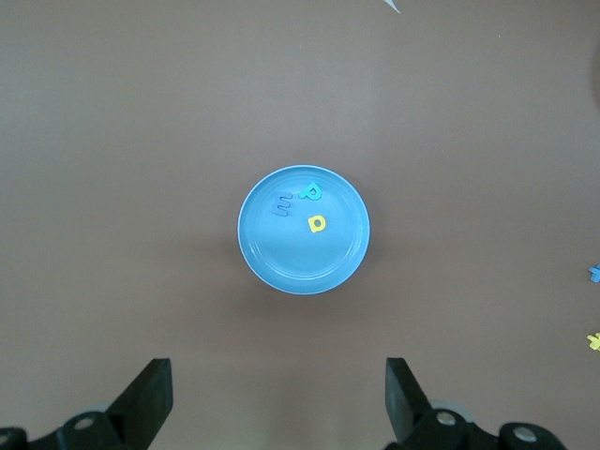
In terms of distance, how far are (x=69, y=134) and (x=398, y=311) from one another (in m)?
0.578

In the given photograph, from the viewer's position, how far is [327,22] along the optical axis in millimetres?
512

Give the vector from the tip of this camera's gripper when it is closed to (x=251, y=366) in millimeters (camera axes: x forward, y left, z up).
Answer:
(442, 75, -167)

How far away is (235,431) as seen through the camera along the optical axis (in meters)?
0.629

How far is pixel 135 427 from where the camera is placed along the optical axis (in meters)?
0.118

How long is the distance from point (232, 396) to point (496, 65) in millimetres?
665

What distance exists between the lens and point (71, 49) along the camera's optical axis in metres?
0.518

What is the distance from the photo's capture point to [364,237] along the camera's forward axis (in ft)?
1.786

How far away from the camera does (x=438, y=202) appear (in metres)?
0.558

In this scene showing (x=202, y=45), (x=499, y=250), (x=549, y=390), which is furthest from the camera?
(x=549, y=390)

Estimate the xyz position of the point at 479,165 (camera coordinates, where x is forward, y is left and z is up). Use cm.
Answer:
(54.8, -26.8, 9.7)

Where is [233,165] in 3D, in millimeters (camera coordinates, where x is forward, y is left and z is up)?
(548, 104, 96)

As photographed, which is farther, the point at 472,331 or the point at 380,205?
the point at 472,331

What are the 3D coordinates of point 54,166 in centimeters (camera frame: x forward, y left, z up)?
(54.7, 37.7, 9.5)

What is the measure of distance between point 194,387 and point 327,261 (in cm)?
31.6

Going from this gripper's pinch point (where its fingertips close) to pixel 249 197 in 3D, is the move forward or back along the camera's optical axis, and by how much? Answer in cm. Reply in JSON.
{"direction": "forward", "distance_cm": 37.0}

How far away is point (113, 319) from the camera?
0.591 meters

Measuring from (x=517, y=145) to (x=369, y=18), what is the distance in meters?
0.289

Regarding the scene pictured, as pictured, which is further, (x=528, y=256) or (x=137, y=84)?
(x=528, y=256)

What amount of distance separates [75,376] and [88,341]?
70 mm

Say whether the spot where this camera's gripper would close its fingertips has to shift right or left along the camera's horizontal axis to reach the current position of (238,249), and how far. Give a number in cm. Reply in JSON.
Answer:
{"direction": "left", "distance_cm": 9.0}

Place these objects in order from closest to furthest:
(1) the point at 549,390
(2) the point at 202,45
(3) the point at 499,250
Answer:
(2) the point at 202,45 → (3) the point at 499,250 → (1) the point at 549,390

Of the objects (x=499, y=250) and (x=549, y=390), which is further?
(x=549, y=390)

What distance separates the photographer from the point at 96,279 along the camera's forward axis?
57.9 centimetres

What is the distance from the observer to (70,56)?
520 millimetres

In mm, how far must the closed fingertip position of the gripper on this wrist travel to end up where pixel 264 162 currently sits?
418

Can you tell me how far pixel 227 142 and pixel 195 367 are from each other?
37.1cm
